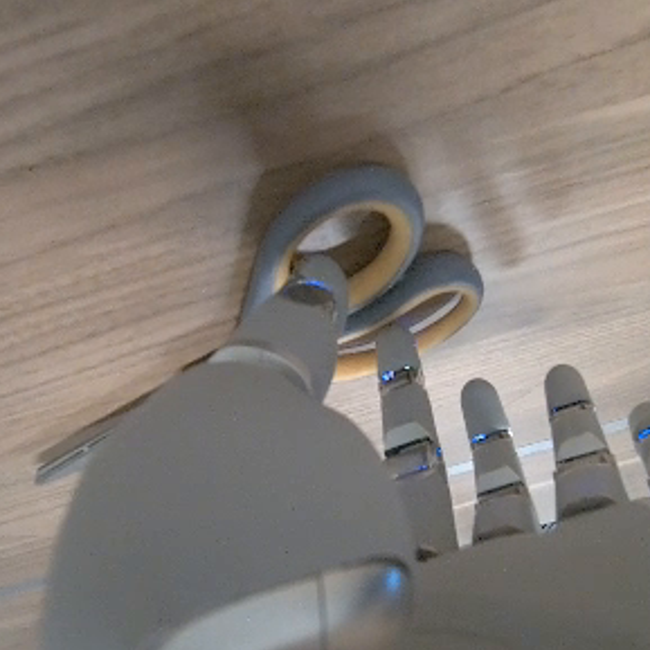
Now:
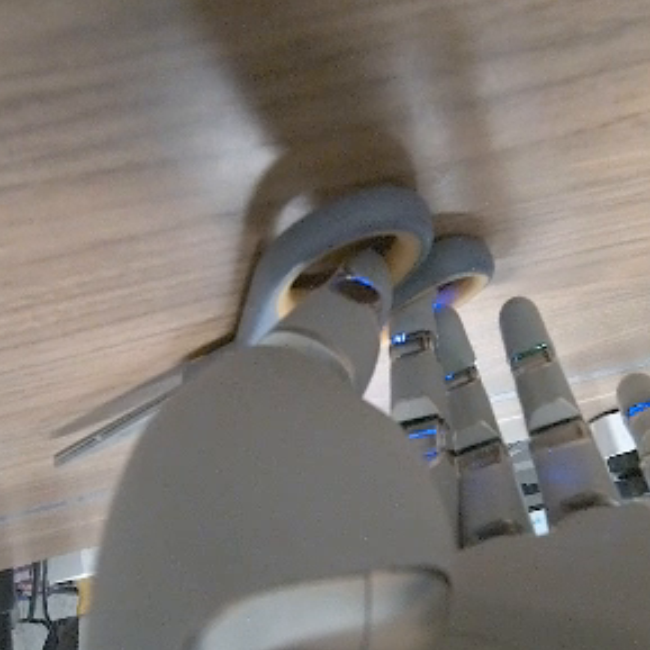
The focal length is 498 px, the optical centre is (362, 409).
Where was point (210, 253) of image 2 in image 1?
[153, 256]
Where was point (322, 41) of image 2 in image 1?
[182, 17]
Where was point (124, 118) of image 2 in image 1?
[31, 110]
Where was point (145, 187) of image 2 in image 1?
[70, 183]
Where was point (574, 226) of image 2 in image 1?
[527, 216]
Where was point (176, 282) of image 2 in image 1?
[130, 290]
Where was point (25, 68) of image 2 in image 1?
out of view
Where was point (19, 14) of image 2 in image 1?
out of view
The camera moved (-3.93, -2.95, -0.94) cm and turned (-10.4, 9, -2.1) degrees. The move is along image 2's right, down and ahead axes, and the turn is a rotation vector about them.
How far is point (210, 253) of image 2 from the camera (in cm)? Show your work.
In image 1: (153, 256)
Lens distortion: small, but non-square pixels can throw off triangulation
Depth by eye: about 13.3 cm
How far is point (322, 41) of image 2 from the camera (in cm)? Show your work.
In image 1: (182, 17)
Lens distortion: small, but non-square pixels can throw off triangulation
Depth by eye: about 8.6 cm
